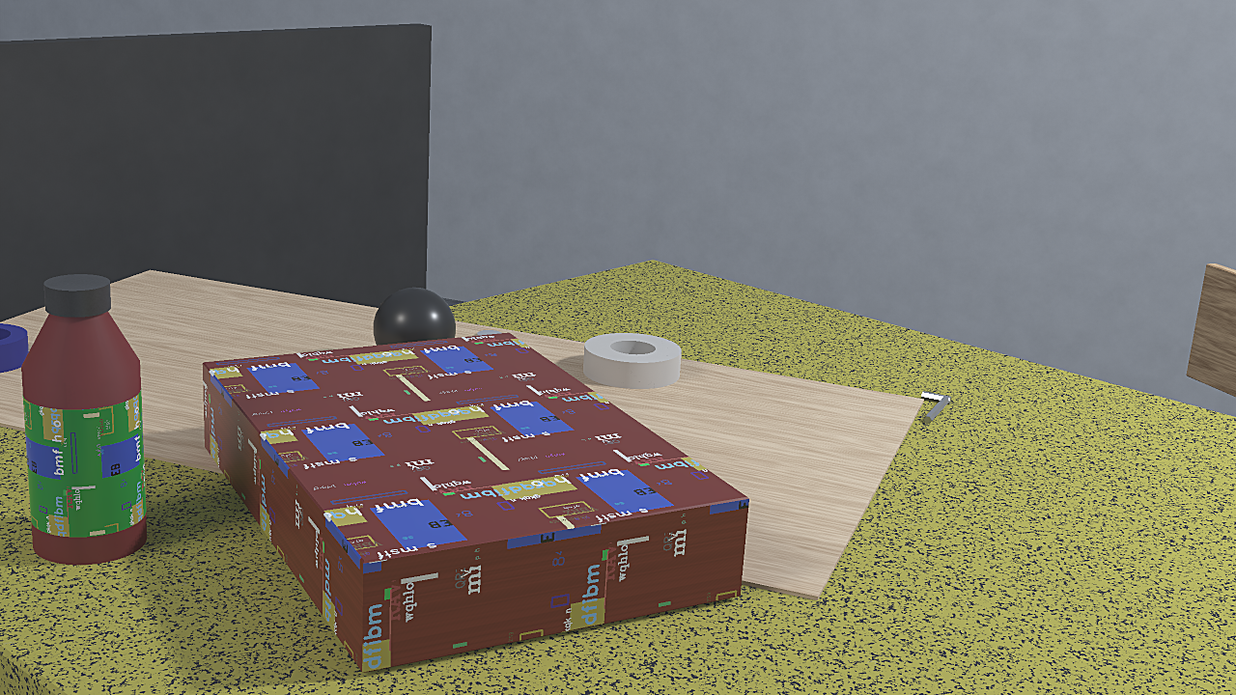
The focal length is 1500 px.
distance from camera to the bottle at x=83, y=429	713 mm
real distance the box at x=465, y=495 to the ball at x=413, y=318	322 mm
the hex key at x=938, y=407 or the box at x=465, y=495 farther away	the hex key
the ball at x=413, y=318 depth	1006 mm
